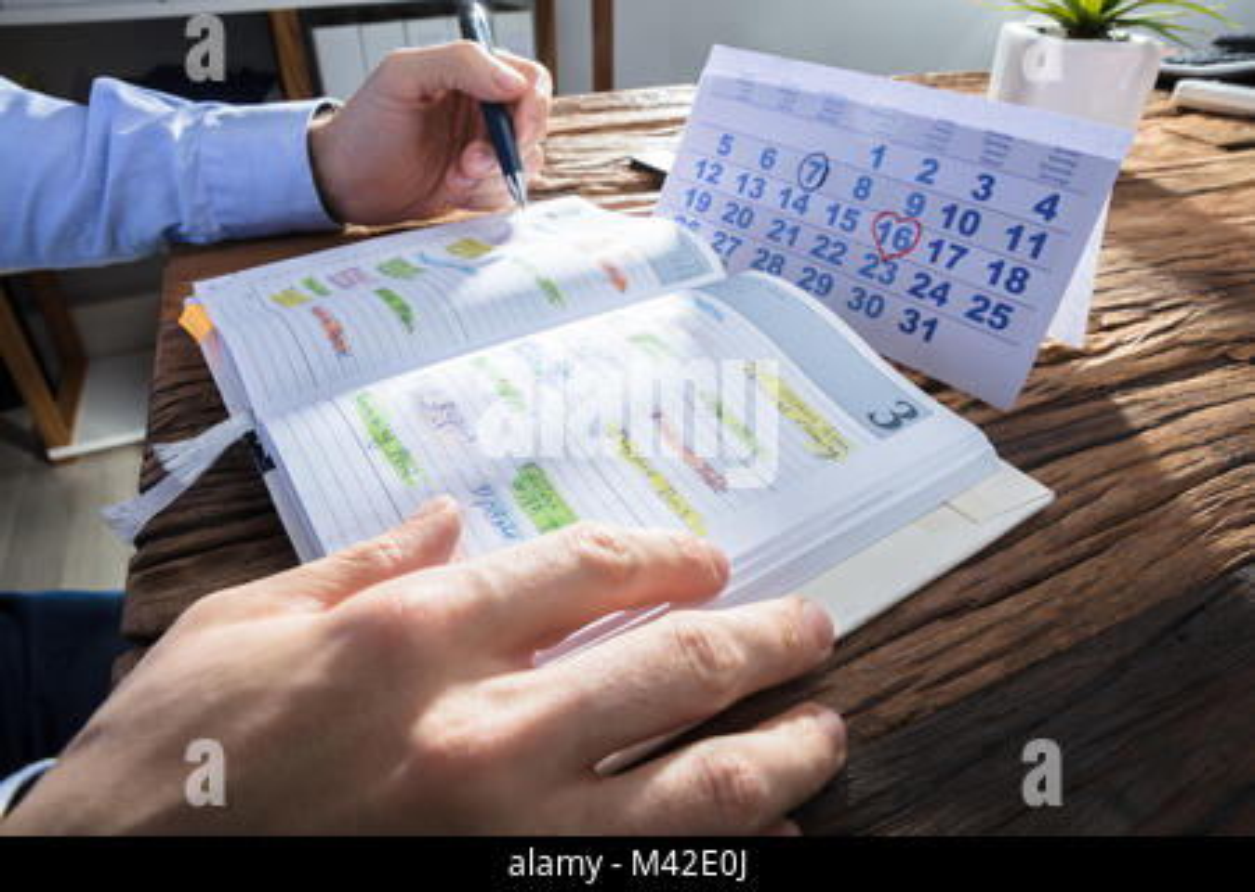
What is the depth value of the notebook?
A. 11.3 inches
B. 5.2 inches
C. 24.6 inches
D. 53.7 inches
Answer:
A
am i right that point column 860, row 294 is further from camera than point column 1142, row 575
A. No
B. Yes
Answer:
B
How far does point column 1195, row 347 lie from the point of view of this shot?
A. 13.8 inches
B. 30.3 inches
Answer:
A
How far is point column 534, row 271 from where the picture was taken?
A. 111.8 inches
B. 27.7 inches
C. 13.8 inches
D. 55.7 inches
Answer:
C
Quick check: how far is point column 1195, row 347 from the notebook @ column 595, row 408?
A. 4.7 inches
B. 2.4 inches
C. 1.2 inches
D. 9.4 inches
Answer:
D
